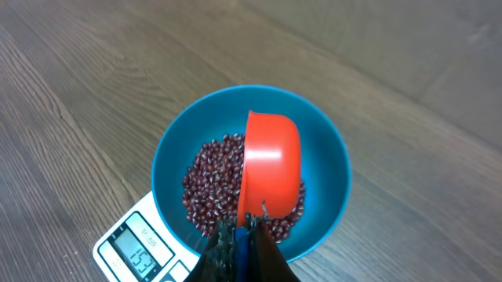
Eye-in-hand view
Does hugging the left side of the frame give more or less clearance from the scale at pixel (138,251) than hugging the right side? less
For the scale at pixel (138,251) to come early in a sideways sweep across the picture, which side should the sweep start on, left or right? left
